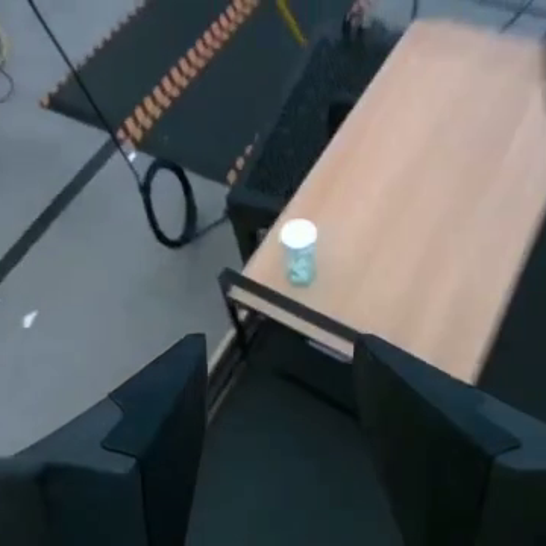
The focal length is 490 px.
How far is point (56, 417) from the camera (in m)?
1.427
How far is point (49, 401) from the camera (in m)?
1.453
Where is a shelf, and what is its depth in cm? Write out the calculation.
Pixel: (445, 197)
Endpoints: (337, 132), (538, 228)
Size in the image = √((538 - 337)² + (228 - 132)²) = 223 px
Real size ≈ 19.7 cm
Depth = focal length · real size / size in the image = 490 · 19.7 / 223 = 43.3 cm
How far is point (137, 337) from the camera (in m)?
1.516
